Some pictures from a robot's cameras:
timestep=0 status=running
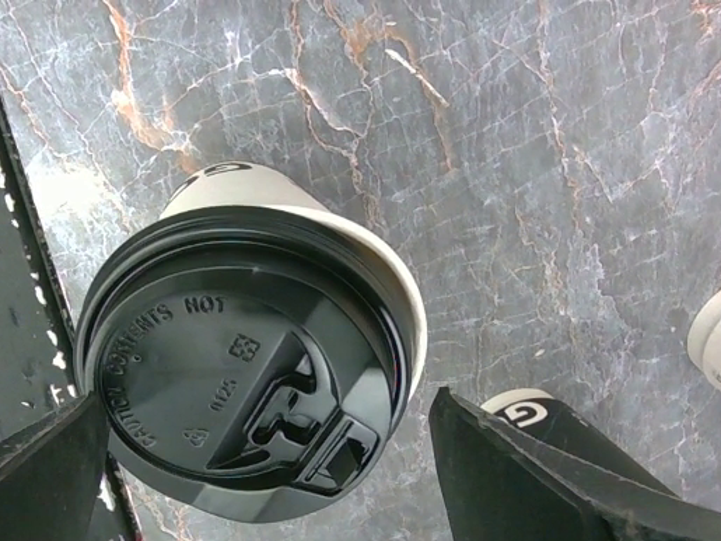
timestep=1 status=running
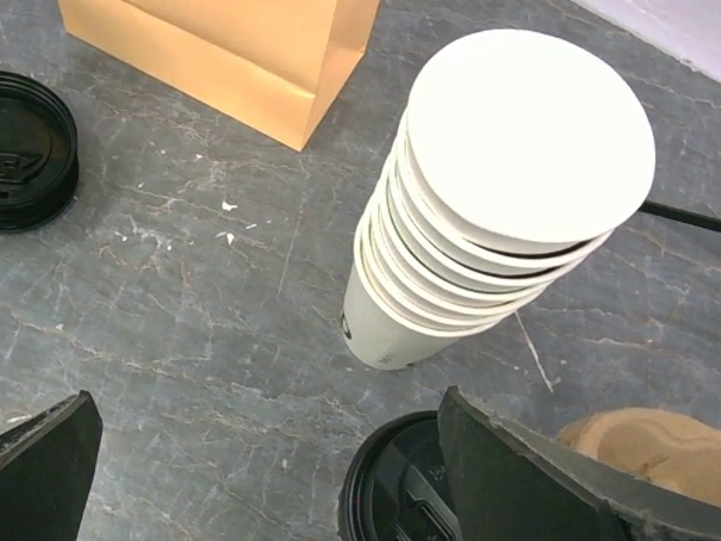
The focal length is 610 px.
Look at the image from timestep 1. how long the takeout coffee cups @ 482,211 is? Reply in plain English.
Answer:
The longest side of the takeout coffee cups @ 482,211 is approximately 5.3 in.
